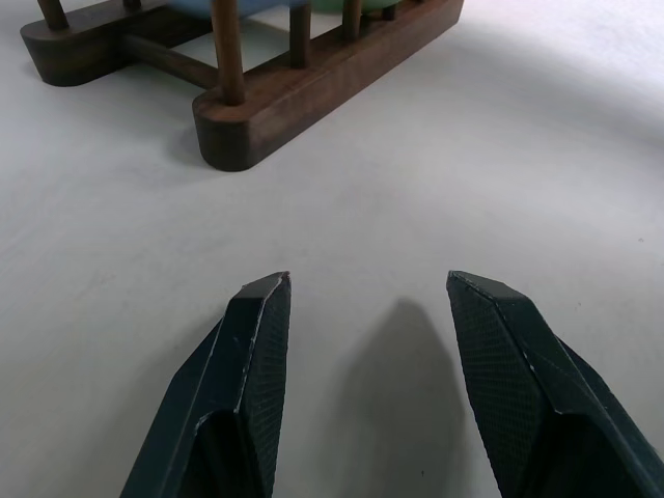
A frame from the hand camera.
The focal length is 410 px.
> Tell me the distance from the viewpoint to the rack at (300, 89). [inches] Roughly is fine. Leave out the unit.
6
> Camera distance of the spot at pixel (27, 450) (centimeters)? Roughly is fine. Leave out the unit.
8
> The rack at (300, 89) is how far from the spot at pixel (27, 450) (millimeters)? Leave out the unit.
130
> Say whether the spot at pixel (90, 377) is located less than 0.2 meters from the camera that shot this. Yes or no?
yes
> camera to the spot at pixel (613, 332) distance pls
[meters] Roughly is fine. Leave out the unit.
0.11
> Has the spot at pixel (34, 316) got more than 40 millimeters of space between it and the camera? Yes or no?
yes
